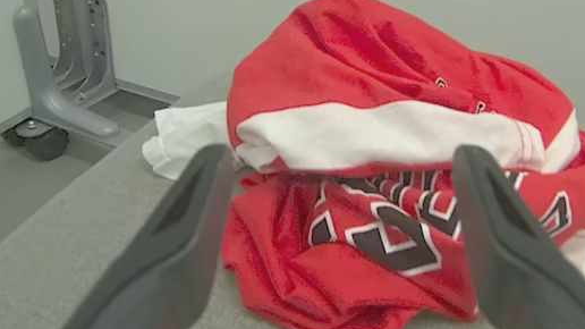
> What's the range from the camera to the point at (562, 59), in inches?
28.2 inches.
> Quick one: depth of the point at (49, 119), in inches?
35.5 inches.
> How much more distant than the point at (193, 275) is the point at (412, 168), in inches?
7.4 inches.
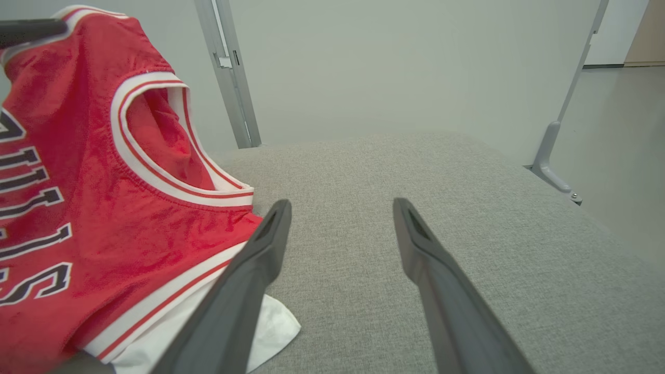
> What's the range from the camera to the point at (124, 129), in inches?
8.2 inches.
> Quick one: depth of the point at (595, 324), in inches?
7.0 inches.
> How much more distant than the point at (393, 349) is the point at (444, 76), in inches?
21.3 inches.
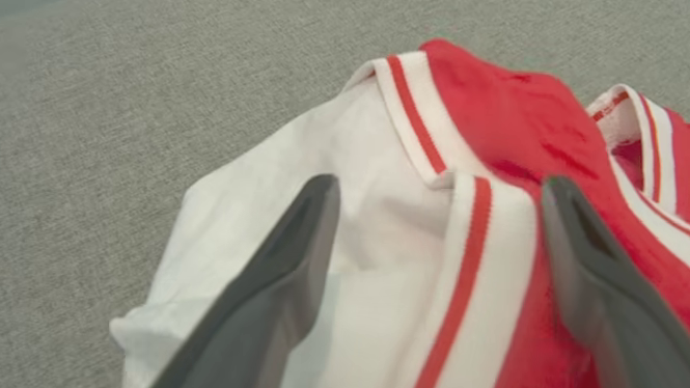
> What's the range from the camera to the point at (626, 23), in inches?
10.2 inches.
> Quick one: depth of the point at (672, 287), in inches?
4.0 inches.
> How much more distant than the point at (254, 283) is the point at (177, 108), in inches?
5.5 inches.
